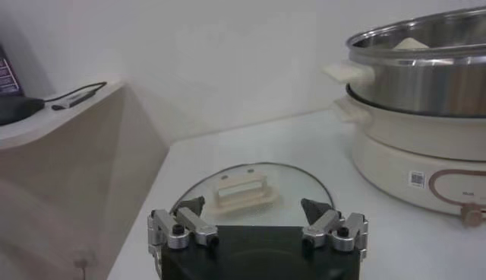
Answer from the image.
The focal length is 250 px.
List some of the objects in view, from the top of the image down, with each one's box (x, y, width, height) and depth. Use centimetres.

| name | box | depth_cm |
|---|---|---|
| stainless steel steamer pot | [341, 7, 145, 111] | 25.6 |
| white electric cooker | [324, 7, 162, 219] | 28.4 |
| black computer mouse | [0, 96, 45, 30] | 46.1 |
| glass pot lid | [171, 162, 163, 65] | 39.3 |

